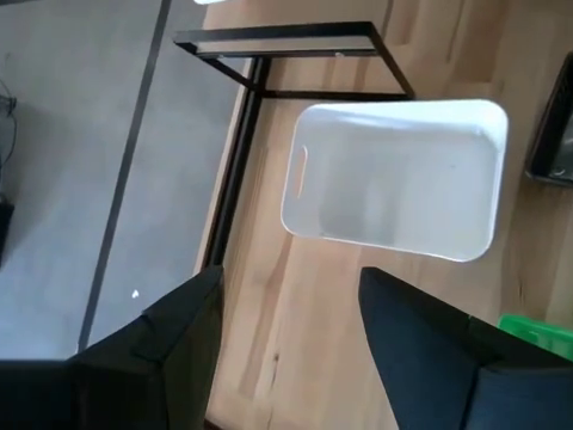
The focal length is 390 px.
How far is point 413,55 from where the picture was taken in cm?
45.1

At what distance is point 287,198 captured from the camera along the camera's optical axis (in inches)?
17.70

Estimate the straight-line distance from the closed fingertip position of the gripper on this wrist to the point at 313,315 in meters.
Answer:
0.37

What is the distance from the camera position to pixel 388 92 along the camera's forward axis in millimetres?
460

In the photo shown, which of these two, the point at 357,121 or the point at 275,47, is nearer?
the point at 275,47

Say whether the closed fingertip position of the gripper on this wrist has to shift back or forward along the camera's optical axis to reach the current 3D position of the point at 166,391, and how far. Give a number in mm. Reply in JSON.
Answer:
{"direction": "back", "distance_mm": 52}

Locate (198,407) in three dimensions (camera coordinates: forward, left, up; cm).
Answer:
(7.8, 1.8, -4.0)

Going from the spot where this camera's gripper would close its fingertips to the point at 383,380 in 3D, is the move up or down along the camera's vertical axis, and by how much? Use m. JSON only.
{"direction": "down", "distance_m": 0.019}

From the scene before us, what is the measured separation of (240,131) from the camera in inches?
21.04

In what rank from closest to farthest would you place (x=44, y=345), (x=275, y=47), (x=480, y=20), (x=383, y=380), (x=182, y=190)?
(x=383, y=380) → (x=275, y=47) → (x=480, y=20) → (x=182, y=190) → (x=44, y=345)

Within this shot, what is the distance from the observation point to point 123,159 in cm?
200.9

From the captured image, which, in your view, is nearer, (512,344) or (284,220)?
(512,344)

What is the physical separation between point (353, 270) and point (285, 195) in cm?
11.7

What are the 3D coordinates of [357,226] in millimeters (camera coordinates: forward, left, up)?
(453, -81, -13)

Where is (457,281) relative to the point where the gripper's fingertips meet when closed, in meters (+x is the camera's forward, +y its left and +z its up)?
(0.289, -0.169, -0.047)

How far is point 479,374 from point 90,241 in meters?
2.27

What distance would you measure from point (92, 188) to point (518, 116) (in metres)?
2.15

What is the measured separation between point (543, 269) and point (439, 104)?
181mm

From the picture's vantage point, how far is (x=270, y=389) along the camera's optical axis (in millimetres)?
474

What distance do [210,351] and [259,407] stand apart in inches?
17.47

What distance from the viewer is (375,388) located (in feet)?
1.38

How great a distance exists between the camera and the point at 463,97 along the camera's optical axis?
16.58 inches

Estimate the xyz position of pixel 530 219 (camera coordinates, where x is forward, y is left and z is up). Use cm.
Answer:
(37.9, -23.2, -0.4)

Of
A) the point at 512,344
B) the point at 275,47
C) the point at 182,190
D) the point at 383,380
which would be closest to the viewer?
the point at 512,344

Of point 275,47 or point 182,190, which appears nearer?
point 275,47

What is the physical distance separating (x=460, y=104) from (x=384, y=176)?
117 mm

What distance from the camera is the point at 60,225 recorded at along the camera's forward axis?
2.19 meters
